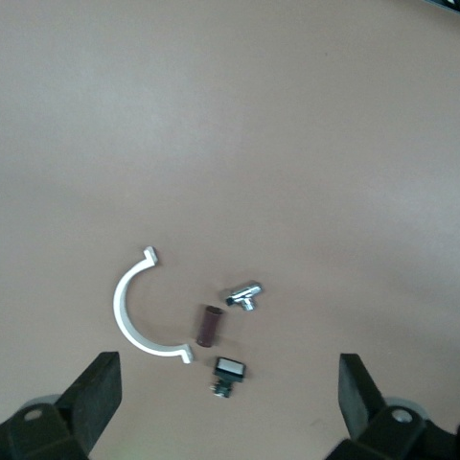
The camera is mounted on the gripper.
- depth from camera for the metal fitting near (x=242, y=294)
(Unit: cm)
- 58.9 cm
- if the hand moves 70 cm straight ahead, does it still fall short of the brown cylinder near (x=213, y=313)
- No
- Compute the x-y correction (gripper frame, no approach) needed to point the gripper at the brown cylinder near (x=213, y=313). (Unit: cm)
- 5.4 cm left; 10.1 cm down
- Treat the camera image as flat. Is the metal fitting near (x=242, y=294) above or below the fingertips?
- Above
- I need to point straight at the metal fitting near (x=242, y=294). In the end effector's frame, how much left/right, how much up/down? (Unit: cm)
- 0.7 cm left; 7.1 cm down
